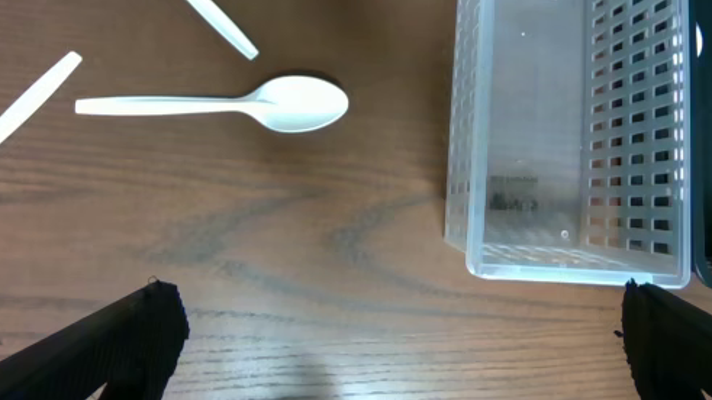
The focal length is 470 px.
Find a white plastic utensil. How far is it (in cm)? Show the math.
Pixel: (296, 105)
Opposite edges: (76, 104), (347, 104)
Apparent size = 347 - 76 = 271 px
Physical size ≈ 16.8 cm
Depth = focal length * physical size / apparent size = 470 * 16.8 / 271 = 29.1 cm
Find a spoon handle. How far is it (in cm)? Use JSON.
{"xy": [212, 13], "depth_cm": 31.0}
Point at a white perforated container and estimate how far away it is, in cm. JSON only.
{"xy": [566, 197], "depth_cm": 34.4}
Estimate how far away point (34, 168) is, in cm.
28.0
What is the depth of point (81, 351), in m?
0.069
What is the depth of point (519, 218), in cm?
33.5
